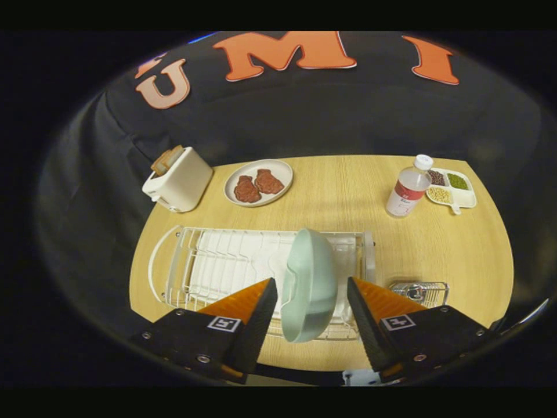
Need the closer of the surface at (x=277, y=126) and the ribbed white drain tray seen at (x=208, y=265) to the camera. The ribbed white drain tray seen at (x=208, y=265).
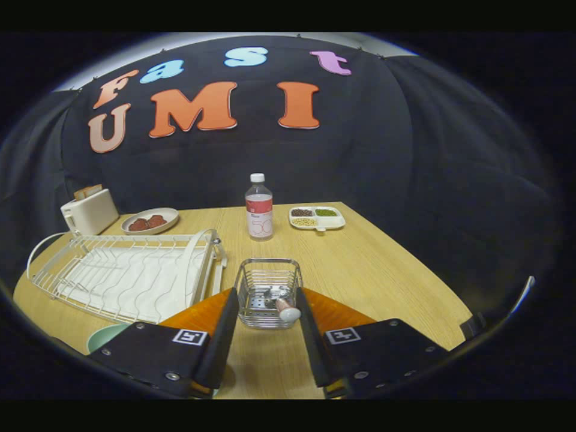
Need the closer of the surface at (x=373, y=159) and the surface at (x=201, y=141) to the camera. The surface at (x=201, y=141).
